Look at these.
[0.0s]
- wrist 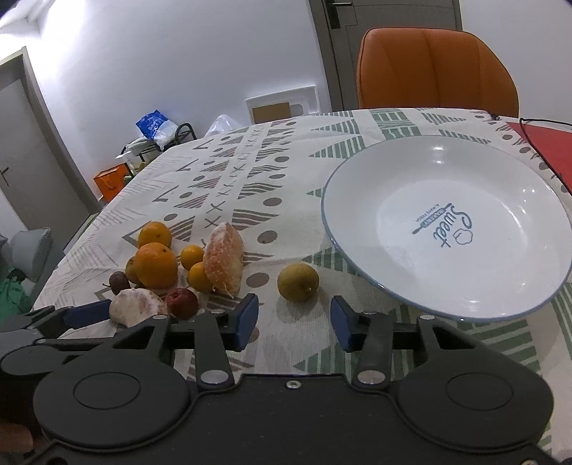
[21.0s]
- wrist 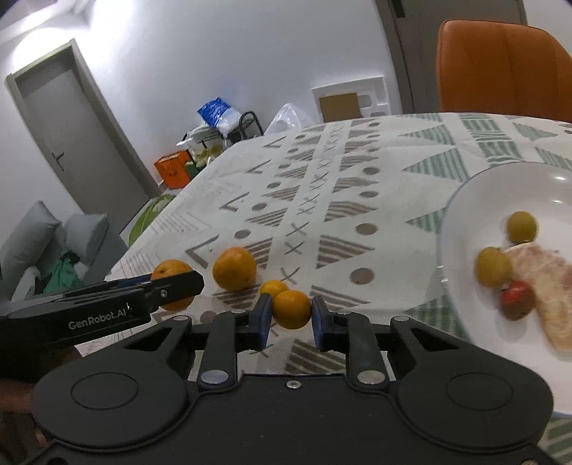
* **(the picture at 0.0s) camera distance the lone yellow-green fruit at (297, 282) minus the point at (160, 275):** -0.035 m
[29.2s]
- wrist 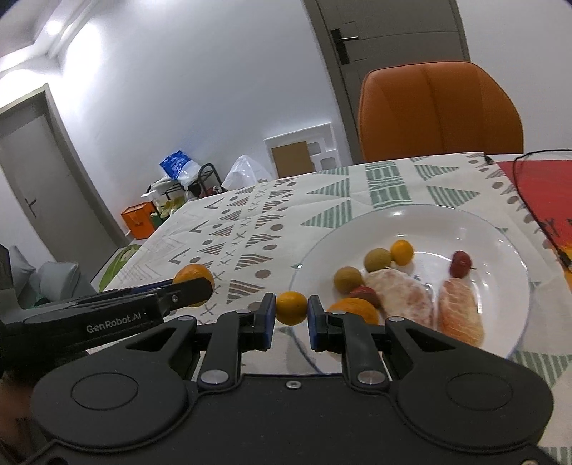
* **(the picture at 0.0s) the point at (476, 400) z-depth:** 0.040 m
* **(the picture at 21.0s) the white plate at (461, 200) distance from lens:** 0.166 m
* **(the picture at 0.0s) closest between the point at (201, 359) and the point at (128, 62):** The point at (201, 359)
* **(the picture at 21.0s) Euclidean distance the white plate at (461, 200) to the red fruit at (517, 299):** 0.084 m
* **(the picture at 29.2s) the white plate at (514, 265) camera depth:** 0.163 m
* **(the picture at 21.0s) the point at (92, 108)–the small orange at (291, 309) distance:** 2.878 m
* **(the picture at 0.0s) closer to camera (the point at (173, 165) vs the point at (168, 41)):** The point at (173, 165)
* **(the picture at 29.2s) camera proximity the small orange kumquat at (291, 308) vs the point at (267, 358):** The small orange kumquat at (291, 308)
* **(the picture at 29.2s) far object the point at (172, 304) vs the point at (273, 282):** The point at (273, 282)
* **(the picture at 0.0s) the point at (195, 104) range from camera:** 1.608 m
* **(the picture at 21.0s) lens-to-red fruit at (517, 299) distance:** 0.110 m
